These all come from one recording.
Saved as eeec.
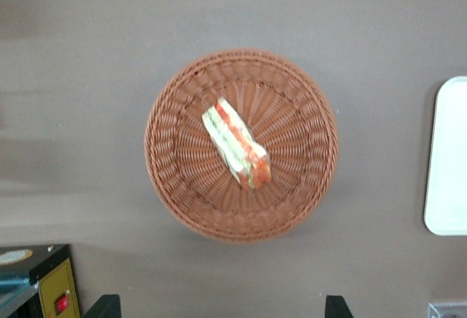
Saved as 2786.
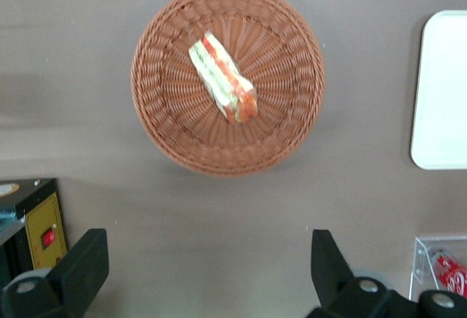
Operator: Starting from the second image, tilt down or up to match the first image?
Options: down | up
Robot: up
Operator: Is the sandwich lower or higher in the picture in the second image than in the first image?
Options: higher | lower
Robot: higher
